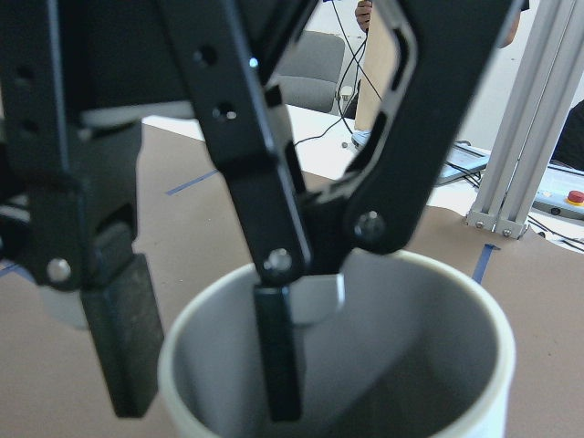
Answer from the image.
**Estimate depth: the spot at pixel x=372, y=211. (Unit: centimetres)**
Close to 8.6 centimetres.

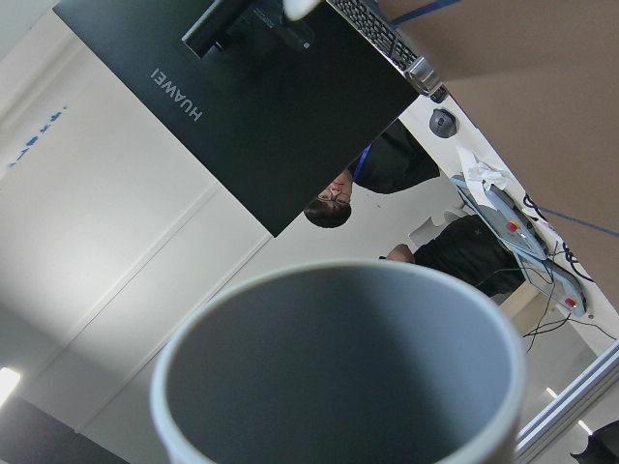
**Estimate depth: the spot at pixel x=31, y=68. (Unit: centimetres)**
Close to 236.0 centimetres.

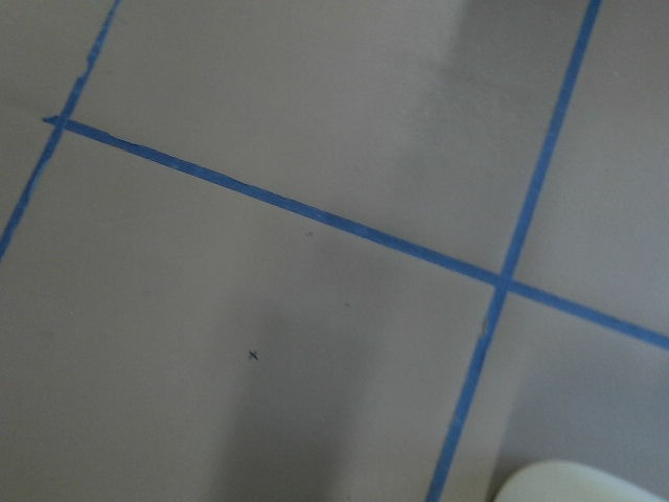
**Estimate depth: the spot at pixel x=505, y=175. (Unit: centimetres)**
Close to 39.9 centimetres.

